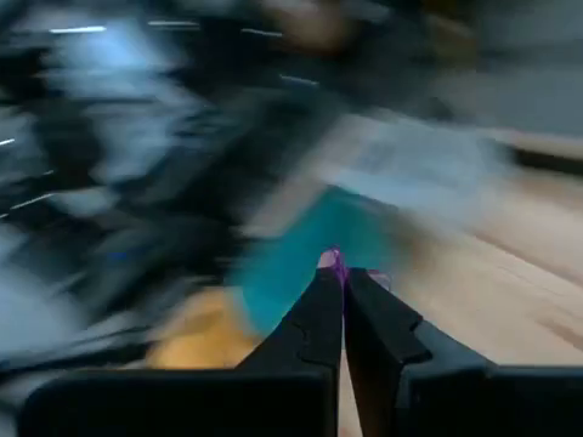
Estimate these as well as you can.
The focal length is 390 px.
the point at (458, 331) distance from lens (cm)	34
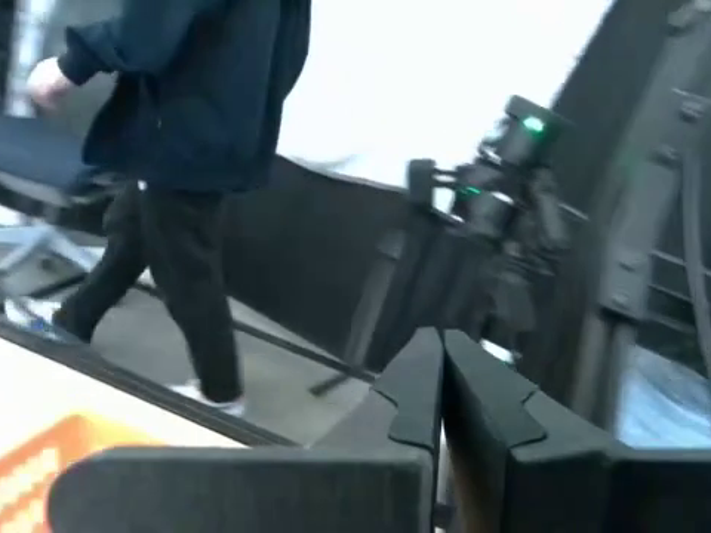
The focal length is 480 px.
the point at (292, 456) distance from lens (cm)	4
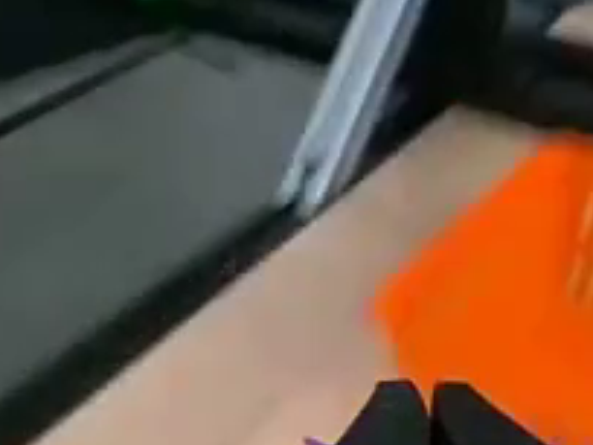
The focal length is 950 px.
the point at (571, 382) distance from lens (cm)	29
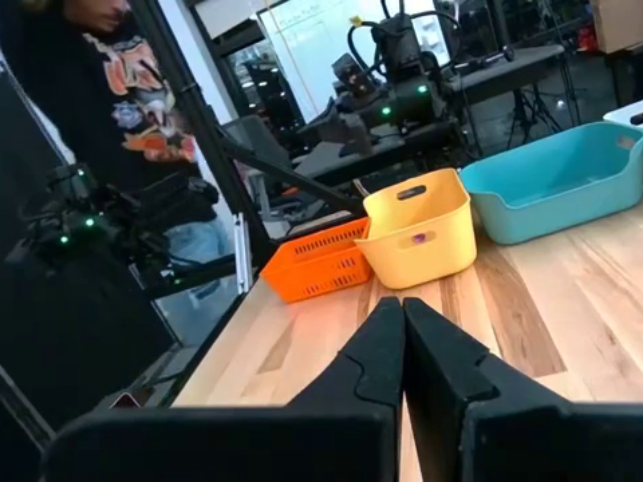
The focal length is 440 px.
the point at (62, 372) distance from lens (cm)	220
